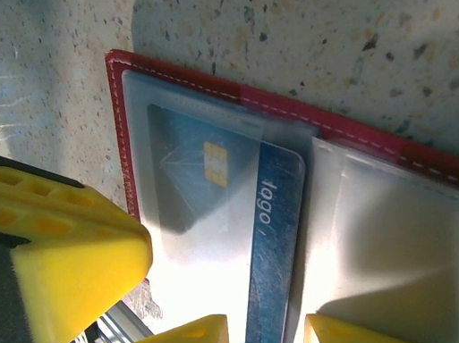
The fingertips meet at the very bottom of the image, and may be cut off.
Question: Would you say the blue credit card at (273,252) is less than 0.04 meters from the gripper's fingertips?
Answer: yep

